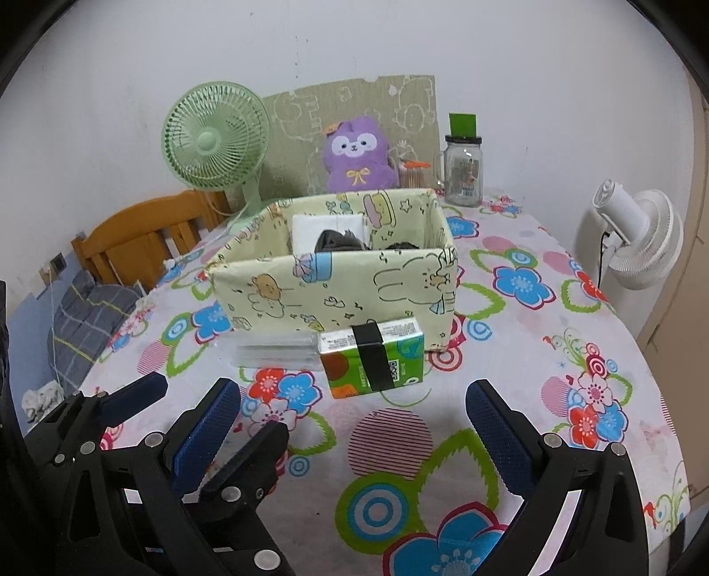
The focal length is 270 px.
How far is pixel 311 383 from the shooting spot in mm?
223

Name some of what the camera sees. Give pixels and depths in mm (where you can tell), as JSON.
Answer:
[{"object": "pale yellow fabric box", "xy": [336, 284], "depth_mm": 190}, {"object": "white fan", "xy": [638, 235]}, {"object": "purple plush", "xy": [358, 155], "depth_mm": 477}, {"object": "green-and-orange tissue pack", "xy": [372, 354], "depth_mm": 182}, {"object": "clear plastic pack", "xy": [274, 349]}, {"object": "glass jar", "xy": [462, 178]}]

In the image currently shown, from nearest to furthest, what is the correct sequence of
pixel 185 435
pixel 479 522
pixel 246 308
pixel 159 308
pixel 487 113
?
pixel 185 435, pixel 479 522, pixel 246 308, pixel 159 308, pixel 487 113

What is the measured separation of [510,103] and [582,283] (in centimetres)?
47.7

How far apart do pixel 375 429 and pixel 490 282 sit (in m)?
0.215

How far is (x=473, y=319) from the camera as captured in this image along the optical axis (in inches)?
9.90

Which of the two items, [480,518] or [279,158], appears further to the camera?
[279,158]

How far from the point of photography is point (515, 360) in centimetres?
20.5

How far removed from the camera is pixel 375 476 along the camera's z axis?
154 mm

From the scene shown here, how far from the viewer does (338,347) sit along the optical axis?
7.12 inches

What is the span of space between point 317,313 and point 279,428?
4.40 inches

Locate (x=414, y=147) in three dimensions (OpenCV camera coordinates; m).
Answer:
(0.143, -0.360, 0.547)

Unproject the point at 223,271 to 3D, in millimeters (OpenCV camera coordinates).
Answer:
(-100, -25, 194)

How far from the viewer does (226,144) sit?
1.229ft

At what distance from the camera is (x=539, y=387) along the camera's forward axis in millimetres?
178

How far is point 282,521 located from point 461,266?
32.6cm

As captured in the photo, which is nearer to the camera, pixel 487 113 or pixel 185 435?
pixel 185 435

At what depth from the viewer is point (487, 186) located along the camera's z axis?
0.573m
